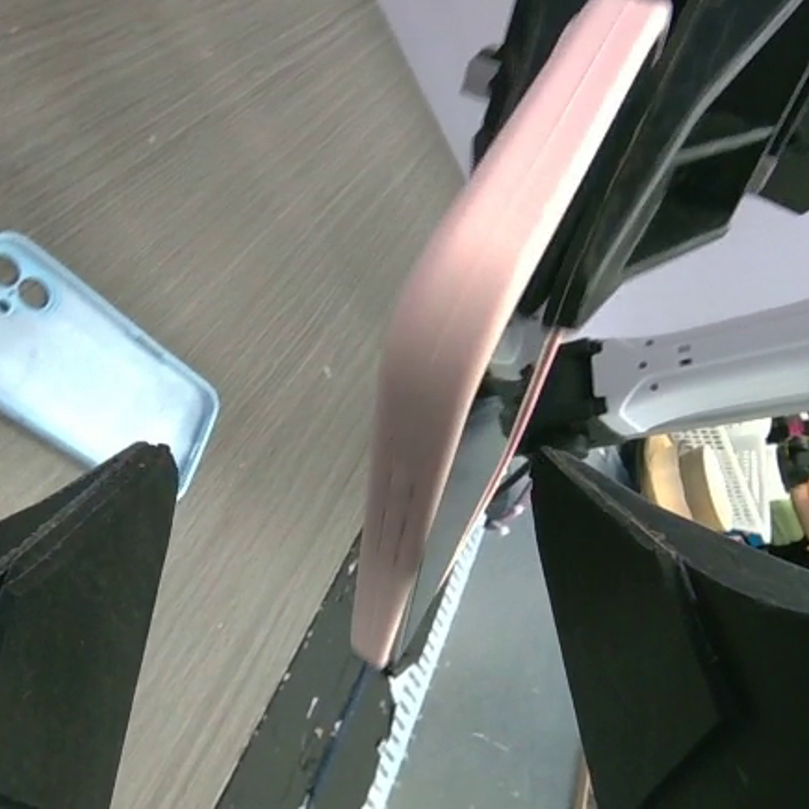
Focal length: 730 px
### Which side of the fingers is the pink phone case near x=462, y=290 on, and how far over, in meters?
0.013 m to the right.

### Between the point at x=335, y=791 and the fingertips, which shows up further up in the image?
The fingertips.

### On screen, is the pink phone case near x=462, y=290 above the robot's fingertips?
Yes.

